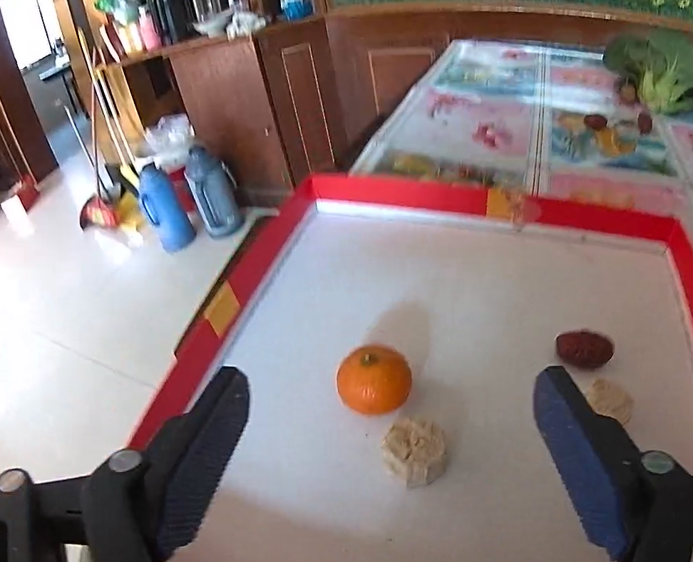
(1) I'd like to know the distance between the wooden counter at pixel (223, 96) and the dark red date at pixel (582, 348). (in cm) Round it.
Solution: It comes to 158 cm.
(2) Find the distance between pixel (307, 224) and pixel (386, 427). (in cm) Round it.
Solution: About 16 cm.
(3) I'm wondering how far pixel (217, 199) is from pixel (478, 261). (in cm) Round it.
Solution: The distance is about 149 cm.
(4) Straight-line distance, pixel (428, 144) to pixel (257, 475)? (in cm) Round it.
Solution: Approximately 32 cm.
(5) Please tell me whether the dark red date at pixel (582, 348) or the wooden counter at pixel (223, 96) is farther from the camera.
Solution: That's the wooden counter.
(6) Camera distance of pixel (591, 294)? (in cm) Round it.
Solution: I'd estimate 23 cm.
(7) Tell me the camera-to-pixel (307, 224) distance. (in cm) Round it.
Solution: It's about 31 cm away.
